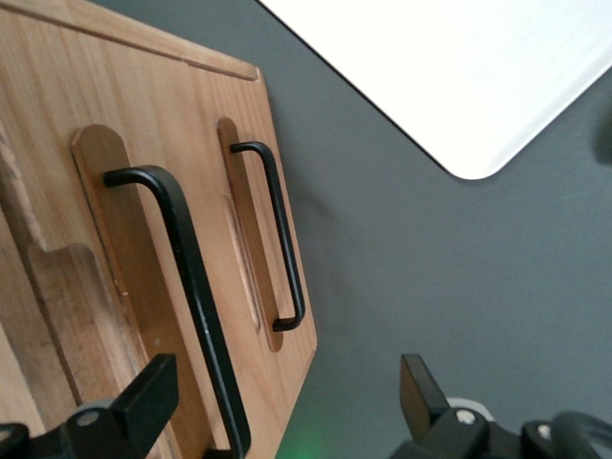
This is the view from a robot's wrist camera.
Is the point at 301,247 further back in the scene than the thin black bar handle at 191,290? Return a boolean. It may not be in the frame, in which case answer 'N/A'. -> True
